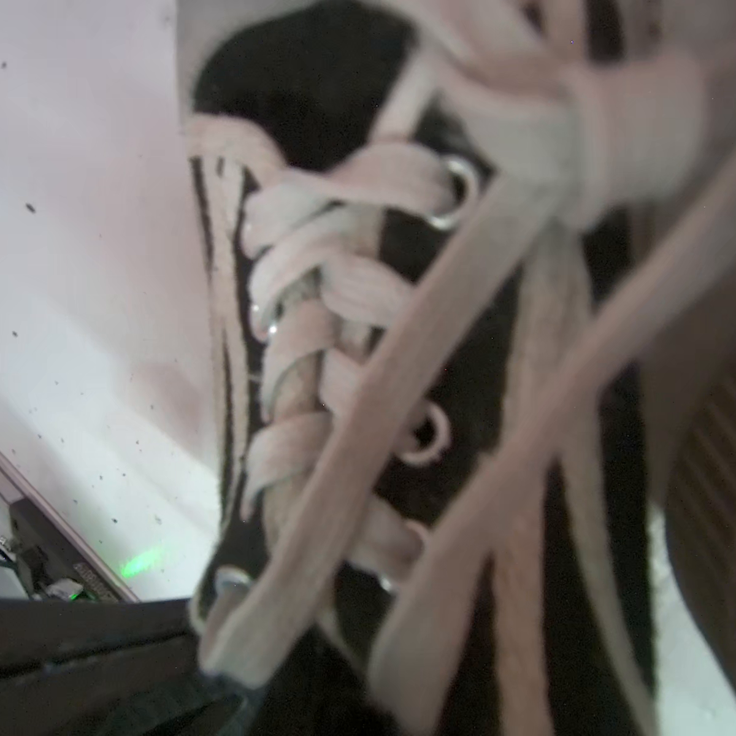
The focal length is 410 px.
Query: How far must I translate sideways so my jaws align with the green light seen at (145, 558)?
1) 4.9 in to the left
2) 4.9 in to the right
Result: 1)
Query: How far ahead of the fingertips is the green light seen at (145, 558), measured along the gripper's pointing direction?
1) 7.9 in
2) 4.0 in
Result: 2)
